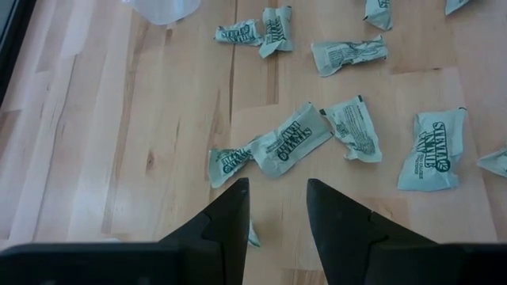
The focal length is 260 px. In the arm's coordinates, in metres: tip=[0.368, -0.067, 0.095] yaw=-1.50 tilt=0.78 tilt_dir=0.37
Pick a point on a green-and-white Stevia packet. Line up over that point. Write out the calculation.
Green-and-white Stevia packet: at (428, 175)
Where the gripper would land: (304, 214)
Error right in the image ≈ 0.082 m
Error up in the image ≈ 0.019 m
Image right, in the arm's axes = (cos(yaw), sin(yaw)) = (cos(-1.50), sin(-1.50)) = (0.071, -0.997)
Image up, in the arm's axes = (-sin(yaw), cos(yaw)) = (0.997, 0.071)
Move = error right × image right + error up × image up = 0.082 × (0.071, -0.997) + 0.019 × (0.997, 0.071) = (0.025, -0.080) m
New position = tip + move = (0.368, -0.067) + (0.025, -0.080) = (0.393, -0.147) m
Distance to move = √(0.025² + (-0.080)²) = 0.084 m
Lined up before moving (within 0.02 m)? 0.084 ≥ 0.02, so no
